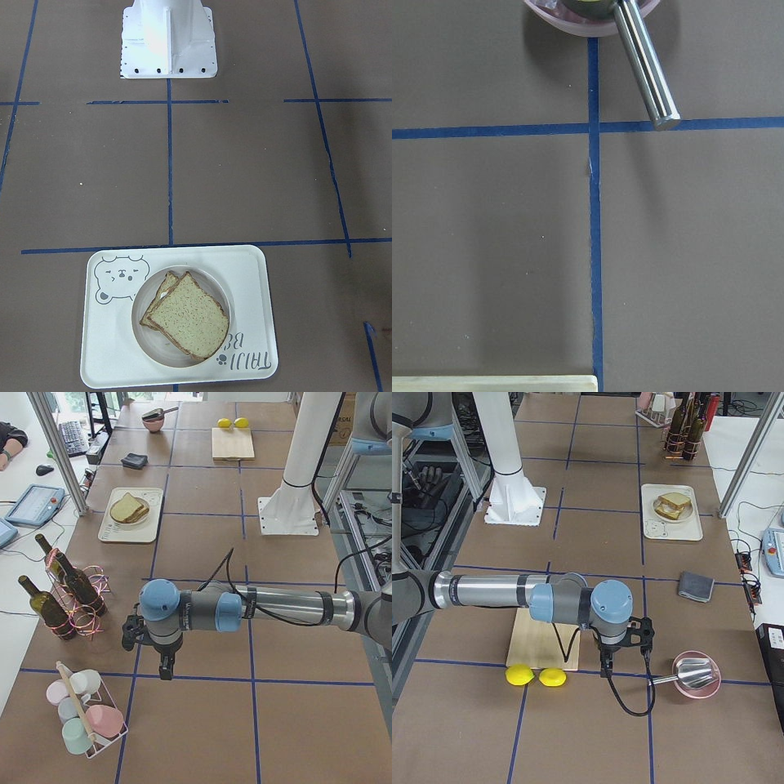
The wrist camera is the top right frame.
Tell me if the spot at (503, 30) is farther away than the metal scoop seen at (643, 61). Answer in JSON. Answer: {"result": true}
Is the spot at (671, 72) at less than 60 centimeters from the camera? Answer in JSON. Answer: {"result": true}
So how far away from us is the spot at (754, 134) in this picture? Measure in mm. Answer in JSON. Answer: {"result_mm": 362}
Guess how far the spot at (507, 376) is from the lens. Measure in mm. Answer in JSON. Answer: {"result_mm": 375}
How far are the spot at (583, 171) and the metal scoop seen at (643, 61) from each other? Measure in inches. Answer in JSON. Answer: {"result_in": 5.5}
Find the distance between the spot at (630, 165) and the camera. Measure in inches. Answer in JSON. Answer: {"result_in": 14.6}
